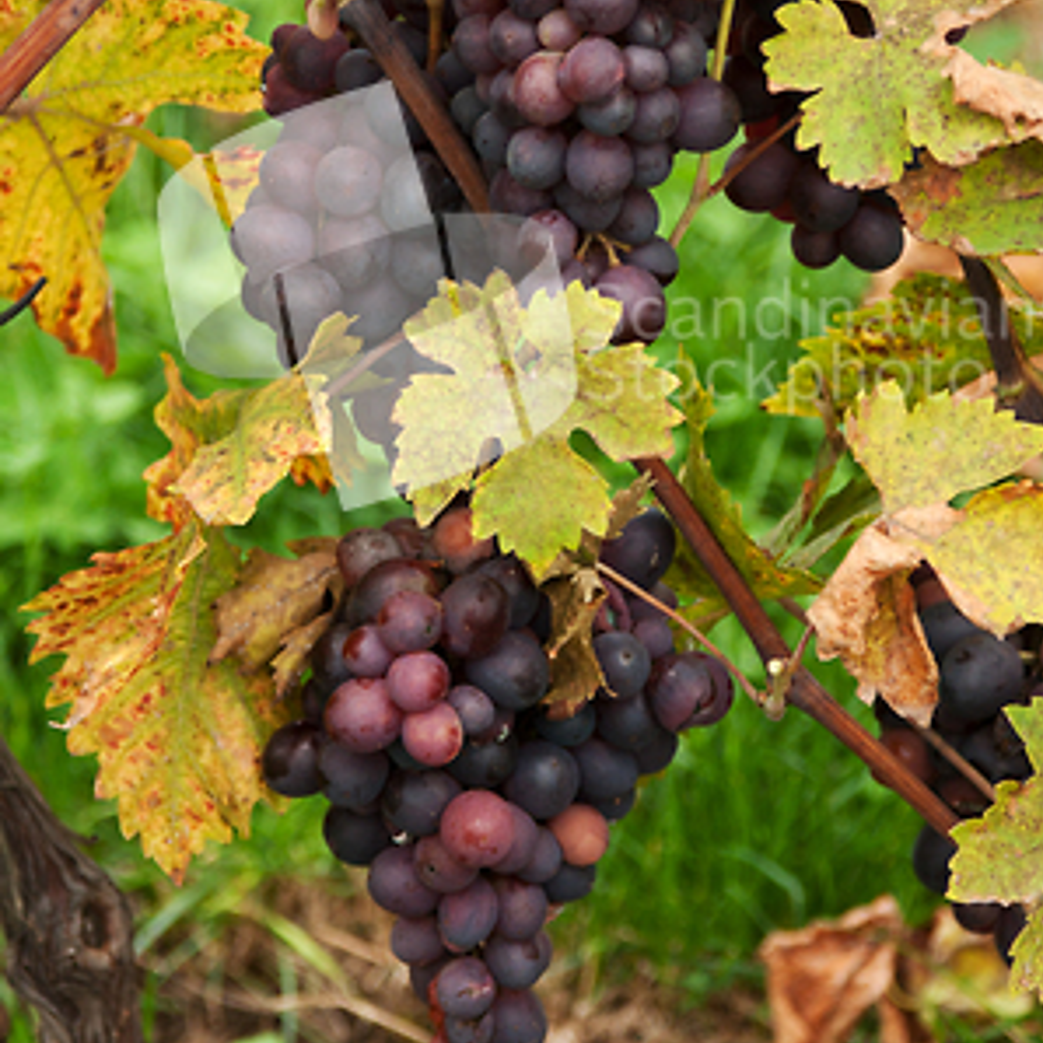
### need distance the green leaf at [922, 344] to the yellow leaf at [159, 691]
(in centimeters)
about 26.2 cm

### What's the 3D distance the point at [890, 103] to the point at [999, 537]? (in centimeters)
about 11.8 cm

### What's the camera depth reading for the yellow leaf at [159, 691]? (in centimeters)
about 69.3 cm

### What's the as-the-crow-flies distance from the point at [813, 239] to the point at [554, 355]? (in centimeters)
about 10.9 cm

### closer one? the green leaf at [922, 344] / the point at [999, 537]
the point at [999, 537]

